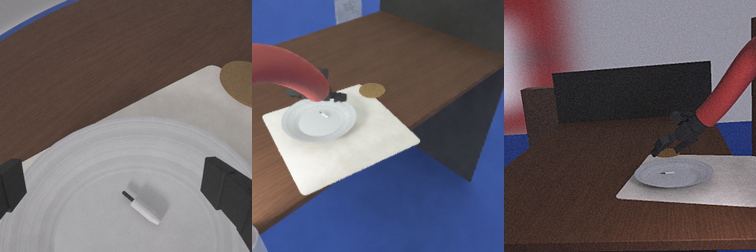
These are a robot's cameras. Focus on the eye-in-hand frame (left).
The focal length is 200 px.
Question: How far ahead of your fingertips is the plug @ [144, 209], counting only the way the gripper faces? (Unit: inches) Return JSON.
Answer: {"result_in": 1.7}

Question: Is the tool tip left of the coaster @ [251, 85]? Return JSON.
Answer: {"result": true}

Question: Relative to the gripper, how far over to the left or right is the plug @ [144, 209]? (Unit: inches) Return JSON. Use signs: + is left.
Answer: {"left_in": -1.0}

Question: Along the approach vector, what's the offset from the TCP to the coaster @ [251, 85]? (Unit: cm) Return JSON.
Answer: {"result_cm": 13.6}

